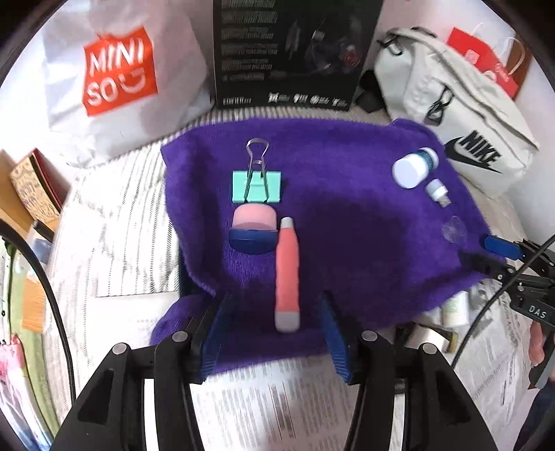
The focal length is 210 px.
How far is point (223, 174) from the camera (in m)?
0.193
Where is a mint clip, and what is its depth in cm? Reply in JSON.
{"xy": [257, 187], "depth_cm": 17.9}
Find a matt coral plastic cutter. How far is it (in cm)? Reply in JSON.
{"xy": [288, 274], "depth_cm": 14.6}
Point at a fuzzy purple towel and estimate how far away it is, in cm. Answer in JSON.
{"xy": [347, 208], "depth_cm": 19.2}
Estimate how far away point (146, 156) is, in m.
0.216
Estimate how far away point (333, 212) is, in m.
0.188
